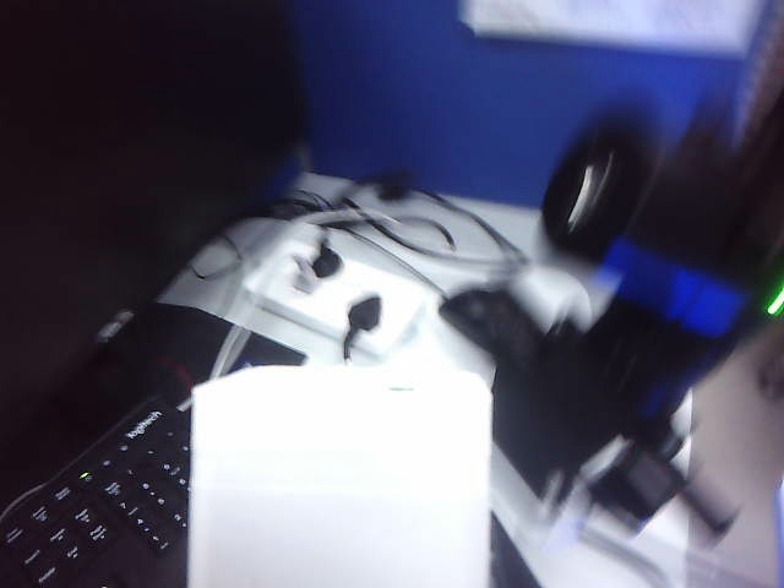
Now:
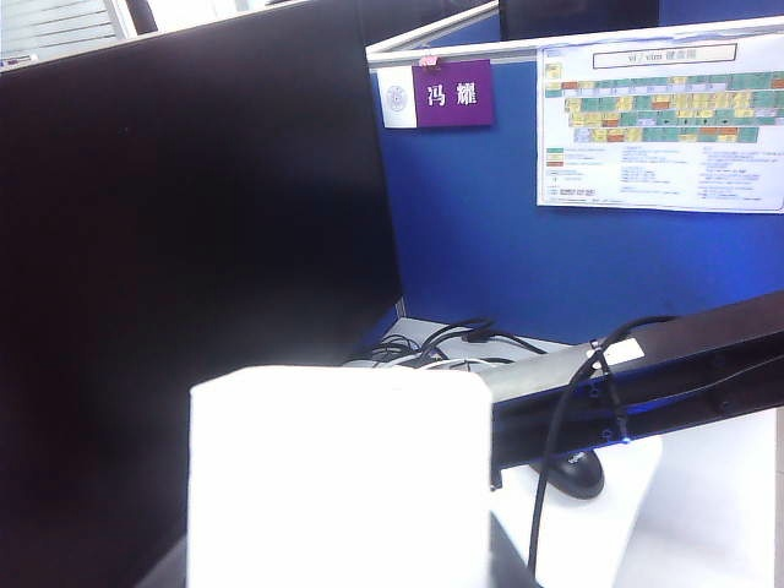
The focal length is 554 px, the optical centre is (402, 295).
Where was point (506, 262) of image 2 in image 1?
[427, 105]
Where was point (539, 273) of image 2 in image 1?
[464, 120]
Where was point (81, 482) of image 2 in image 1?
out of view
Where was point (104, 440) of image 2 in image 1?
out of view
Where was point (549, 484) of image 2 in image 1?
[473, 345]
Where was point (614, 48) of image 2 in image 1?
out of view
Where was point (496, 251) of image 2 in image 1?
[417, 91]
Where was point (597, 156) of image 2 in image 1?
out of view
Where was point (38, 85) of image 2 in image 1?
out of view
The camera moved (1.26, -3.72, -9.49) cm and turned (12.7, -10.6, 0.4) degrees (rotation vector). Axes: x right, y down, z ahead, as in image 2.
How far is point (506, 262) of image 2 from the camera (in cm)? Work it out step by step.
In image 1: (427, 105)
Lens distortion: small
Without the rotation = (427, 105) rotated by (-12.7, 10.6, -0.4) degrees = (527, 231)
Disparity in y = 231 - 262 = -31 px
Pixels from centre = 231 - 295 = -64 px
Depth = (focal length * move down - pixels from centre * move ahead) / disparity = (554 * (-3.72) - (-64) * (-9.49)) / (-31) = (-2060.88 - 607.36) / (-31) = -2668.24 / (-31) = 86.1 cm
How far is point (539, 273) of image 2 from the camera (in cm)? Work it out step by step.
In image 1: (464, 120)
Lens distortion: small
Without the rotation = (464, 120) rotated by (-12.7, 10.6, -0.4) degrees = (566, 244)
Disparity in y = 244 - 273 = -29 px
Pixels from centre = 244 - 295 = -51 px
Depth = (focal length * move down - pixels from centre * move ahead) / disparity = (554 * (-3.72) - (-51) * (-9.49)) / (-29) = (-2060.88 - 483.99) / (-29) = -2544.87 / (-29) = 87.8 cm
